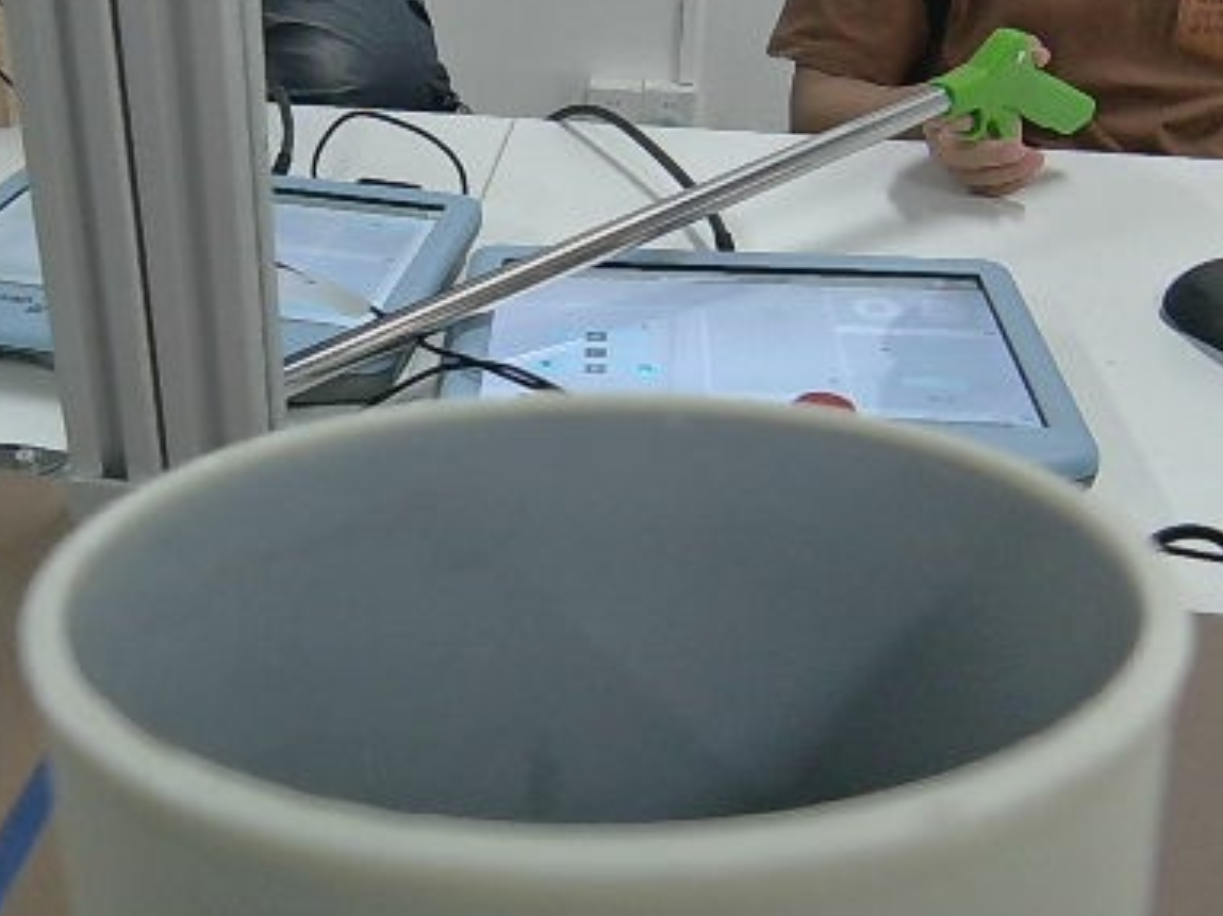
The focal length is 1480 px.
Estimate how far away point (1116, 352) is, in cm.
80.3
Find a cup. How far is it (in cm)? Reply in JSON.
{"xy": [579, 770], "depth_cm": 17.1}
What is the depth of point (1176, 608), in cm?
12.6
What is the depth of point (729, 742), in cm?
16.7
